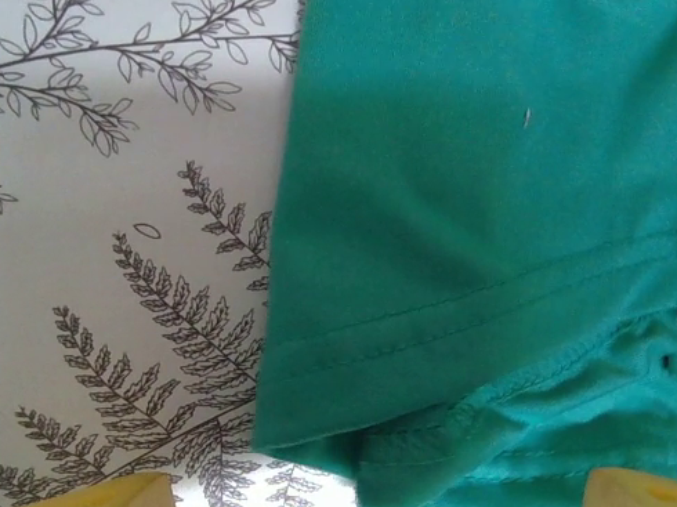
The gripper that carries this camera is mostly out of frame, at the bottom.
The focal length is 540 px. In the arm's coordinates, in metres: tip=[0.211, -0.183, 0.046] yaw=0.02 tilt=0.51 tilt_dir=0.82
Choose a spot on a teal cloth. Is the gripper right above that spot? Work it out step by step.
Teal cloth: pixel (539, 257)
Where the gripper would land: (329, 437)
Offset right in the image ≈ 0.060 m
Offset up in the image ≈ 0.040 m
Image right, in the arm's axes = (cos(yaw), sin(yaw)) = (cos(0.02), sin(0.02)) = (1.000, 0.020)
Image up, in the arm's axes = (-sin(yaw), cos(yaw)) = (-0.020, 1.000)
Move = offset right · image right + offset up · image up = 0.060 · (1.000, 0.020) + 0.040 · (-0.020, 1.000) = (0.059, 0.041) m
New position = tip + move = (0.211, -0.183) + (0.059, 0.041) = (0.270, -0.142) m
Distance to move = √(0.059² + 0.041²) = 0.072 m
Lined up (within 0.02 m)? 0.072 ≥ 0.02, so no
